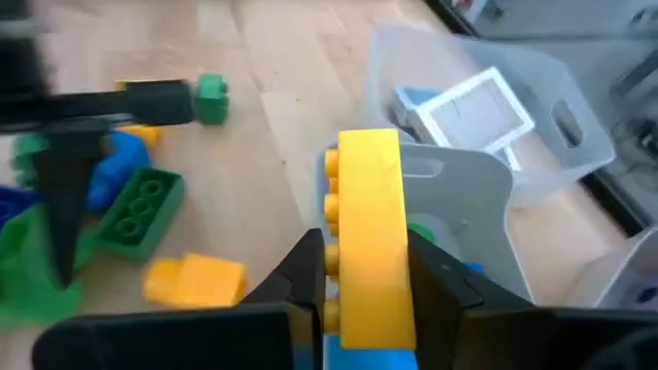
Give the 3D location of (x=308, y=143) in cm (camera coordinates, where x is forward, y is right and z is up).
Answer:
(31.0, -2.1, 4.0)

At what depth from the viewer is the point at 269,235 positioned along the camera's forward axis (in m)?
0.252

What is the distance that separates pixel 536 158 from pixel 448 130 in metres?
0.133

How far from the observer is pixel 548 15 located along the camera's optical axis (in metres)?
2.617

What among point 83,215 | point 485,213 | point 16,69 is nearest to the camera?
point 16,69

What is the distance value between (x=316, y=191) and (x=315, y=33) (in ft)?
0.769

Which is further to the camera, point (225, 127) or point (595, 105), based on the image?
point (595, 105)

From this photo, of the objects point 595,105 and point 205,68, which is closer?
point 205,68

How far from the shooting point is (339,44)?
407 mm

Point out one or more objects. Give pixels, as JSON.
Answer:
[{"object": "clear bin", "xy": [592, 132]}]

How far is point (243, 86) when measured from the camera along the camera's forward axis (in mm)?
336

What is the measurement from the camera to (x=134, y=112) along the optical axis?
14.7 cm

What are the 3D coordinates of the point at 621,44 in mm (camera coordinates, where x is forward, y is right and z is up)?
(2541, 2231, 1093)

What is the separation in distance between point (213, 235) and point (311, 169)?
0.100 m

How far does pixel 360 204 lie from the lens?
0.326 feet

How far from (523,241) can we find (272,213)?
0.221 m

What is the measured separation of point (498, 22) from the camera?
94.81 inches

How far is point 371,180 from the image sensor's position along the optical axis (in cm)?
10.3
